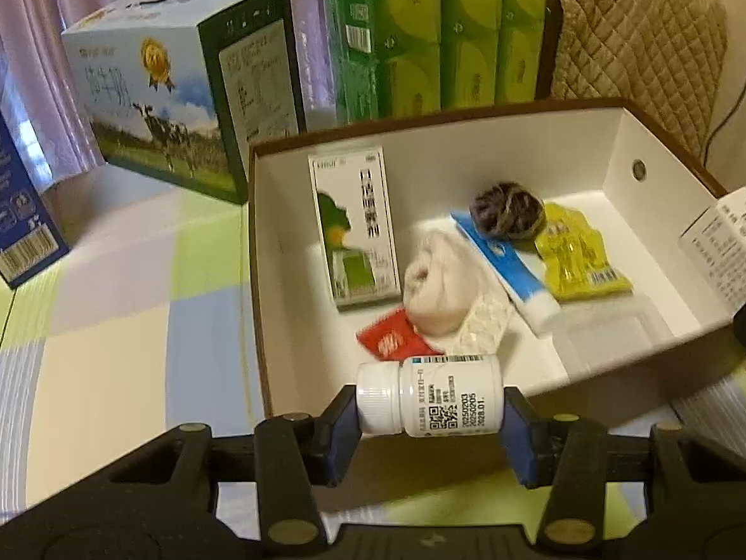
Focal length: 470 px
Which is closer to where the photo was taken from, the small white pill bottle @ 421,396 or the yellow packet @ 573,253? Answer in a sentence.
It's the small white pill bottle.
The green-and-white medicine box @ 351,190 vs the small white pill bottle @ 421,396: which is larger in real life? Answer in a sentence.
That's the green-and-white medicine box.
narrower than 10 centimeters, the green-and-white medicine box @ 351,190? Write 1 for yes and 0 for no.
1
